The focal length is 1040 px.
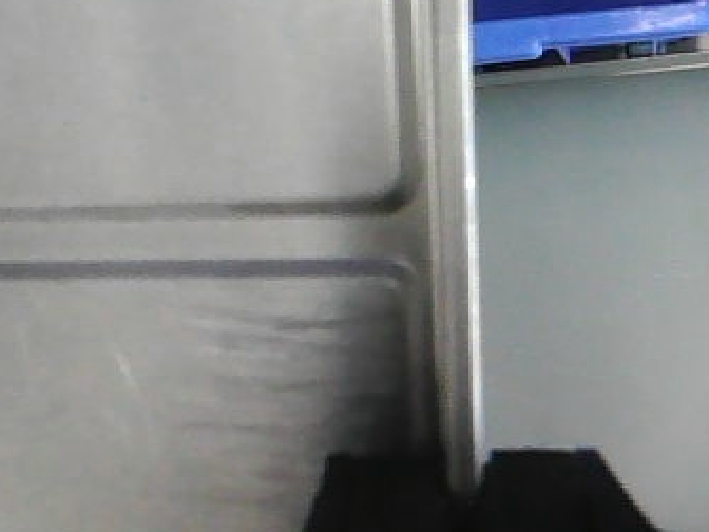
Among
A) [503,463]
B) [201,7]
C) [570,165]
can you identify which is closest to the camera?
[503,463]

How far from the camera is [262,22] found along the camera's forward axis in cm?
12.8

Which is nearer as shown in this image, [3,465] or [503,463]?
[503,463]

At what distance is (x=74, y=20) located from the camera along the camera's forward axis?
13.4 centimetres

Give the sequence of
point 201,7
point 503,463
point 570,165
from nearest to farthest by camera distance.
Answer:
1. point 503,463
2. point 201,7
3. point 570,165

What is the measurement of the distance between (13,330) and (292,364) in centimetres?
3.8

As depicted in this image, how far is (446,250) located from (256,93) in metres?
0.030

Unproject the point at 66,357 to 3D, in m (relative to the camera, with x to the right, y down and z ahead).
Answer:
(-0.037, 0.012, 0.141)

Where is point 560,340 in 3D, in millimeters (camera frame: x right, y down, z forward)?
(182, 66, 920)

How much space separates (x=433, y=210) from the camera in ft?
0.414

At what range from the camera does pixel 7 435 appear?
0.473 ft

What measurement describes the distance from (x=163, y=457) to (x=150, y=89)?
0.154ft

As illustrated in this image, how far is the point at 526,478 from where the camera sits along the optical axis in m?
0.104

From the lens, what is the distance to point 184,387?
13.7 cm

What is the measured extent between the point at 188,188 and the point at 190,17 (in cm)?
2.1

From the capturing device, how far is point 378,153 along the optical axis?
128 mm

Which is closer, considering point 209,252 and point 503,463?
point 503,463

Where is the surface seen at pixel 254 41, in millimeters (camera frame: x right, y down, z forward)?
(-12, -27, 129)

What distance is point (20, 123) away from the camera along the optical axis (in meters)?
0.137

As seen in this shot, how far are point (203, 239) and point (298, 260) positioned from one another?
0.012 metres

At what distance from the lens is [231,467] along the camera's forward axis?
13.8 centimetres

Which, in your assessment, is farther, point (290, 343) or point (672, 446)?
point (672, 446)
